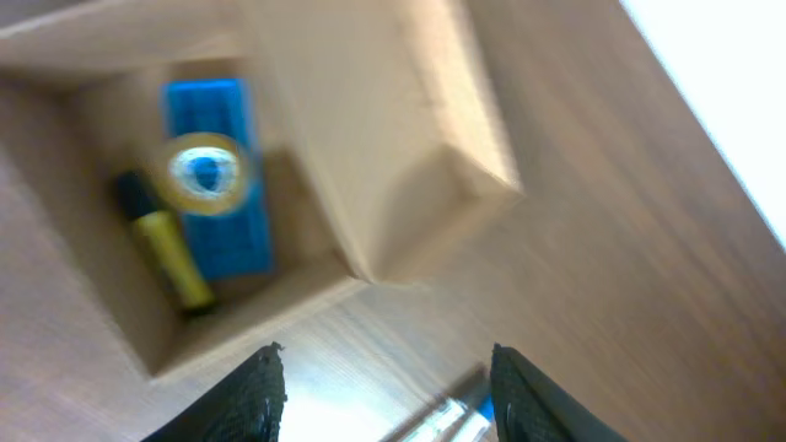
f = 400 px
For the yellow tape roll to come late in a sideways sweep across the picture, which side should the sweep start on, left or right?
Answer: Right
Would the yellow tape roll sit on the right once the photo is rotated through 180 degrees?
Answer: Yes
